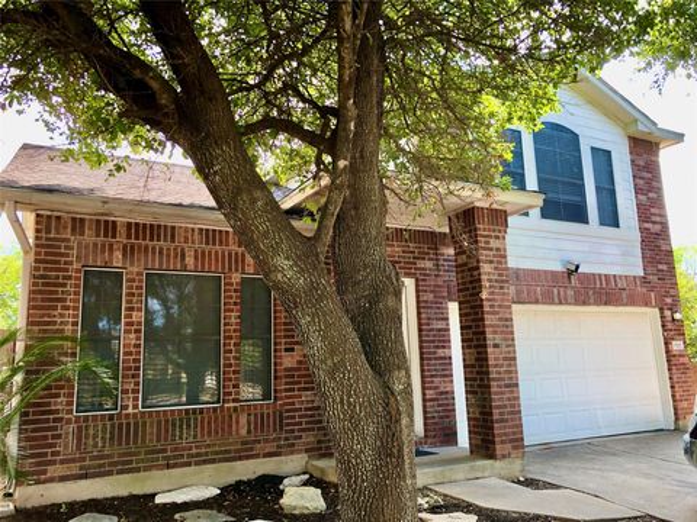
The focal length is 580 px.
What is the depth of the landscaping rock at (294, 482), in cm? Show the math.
Edge pixels: (280, 484), (309, 478)
Physical span ~ 32.9 cm
Apparent span = sqrt((309 - 280)**2 + (484 - 478)**2) = 30 px
Distance from the camera = focal length * physical span / apparent span = 580 * 32.9 / 30 = 636.1 cm
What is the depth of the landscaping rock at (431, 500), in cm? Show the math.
Edge pixels: (417, 502), (445, 502)
Physical span ~ 28.7 cm
Apparent span = 445 - 417 = 28 px
Distance from the camera = focal length * physical span / apparent span = 580 * 28.7 / 28 = 594.5 cm
